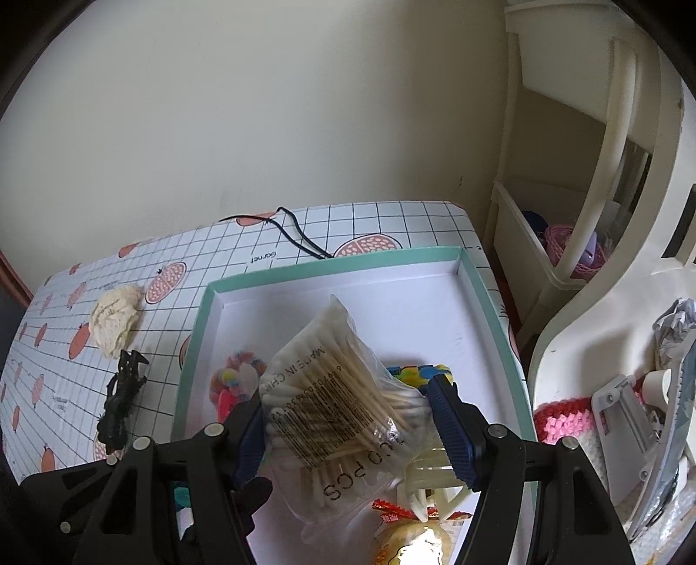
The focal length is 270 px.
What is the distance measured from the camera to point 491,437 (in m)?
0.07

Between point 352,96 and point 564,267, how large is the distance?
31.4 cm

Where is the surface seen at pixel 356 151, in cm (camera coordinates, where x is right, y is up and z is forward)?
(0.5, 21.7, 32.9)

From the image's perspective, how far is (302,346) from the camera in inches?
4.20

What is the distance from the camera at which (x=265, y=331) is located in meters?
0.21

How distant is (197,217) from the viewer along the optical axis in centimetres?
41.0

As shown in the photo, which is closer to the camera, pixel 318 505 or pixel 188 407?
pixel 318 505

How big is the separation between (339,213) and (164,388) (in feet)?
0.90

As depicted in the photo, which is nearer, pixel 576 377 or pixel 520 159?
pixel 576 377

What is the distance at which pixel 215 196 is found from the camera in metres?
0.38

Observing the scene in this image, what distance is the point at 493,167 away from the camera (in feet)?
1.06

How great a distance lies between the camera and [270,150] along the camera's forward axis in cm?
32.5

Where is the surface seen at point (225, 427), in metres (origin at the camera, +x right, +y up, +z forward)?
(-0.042, -0.040, 0.075)

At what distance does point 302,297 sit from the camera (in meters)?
0.23

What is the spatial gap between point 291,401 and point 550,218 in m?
0.47

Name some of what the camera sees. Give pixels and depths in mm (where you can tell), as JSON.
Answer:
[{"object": "tray", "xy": [339, 265], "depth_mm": 220}, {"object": "cluttered white shelf", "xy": [609, 217]}, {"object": "snack packet", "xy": [413, 539]}]

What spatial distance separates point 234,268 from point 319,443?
0.790 feet

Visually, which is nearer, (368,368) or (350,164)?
(368,368)
